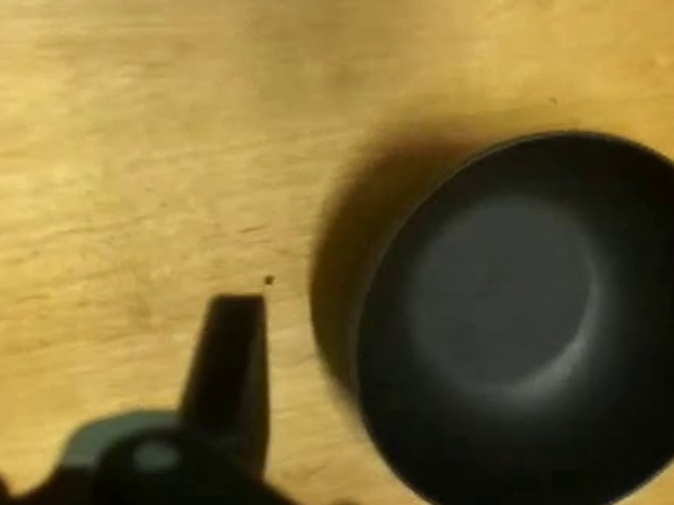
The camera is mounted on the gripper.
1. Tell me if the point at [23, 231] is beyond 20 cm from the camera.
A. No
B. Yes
B
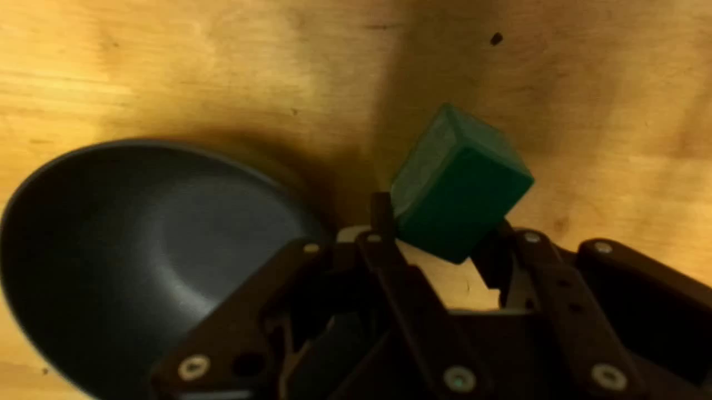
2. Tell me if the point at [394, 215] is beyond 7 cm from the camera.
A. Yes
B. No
A
